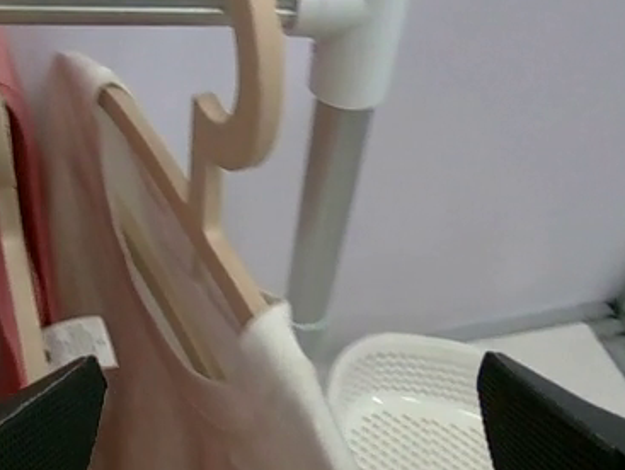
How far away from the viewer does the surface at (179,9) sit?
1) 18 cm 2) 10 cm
1) 18 cm
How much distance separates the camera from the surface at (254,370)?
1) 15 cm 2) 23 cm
2) 23 cm
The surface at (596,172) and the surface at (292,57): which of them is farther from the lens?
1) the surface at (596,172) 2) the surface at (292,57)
1) the surface at (596,172)
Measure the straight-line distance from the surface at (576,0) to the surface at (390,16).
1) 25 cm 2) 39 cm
2) 39 cm
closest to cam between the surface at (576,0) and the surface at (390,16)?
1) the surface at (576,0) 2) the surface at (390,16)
2) the surface at (390,16)
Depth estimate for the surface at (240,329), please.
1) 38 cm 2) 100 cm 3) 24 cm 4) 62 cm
3) 24 cm
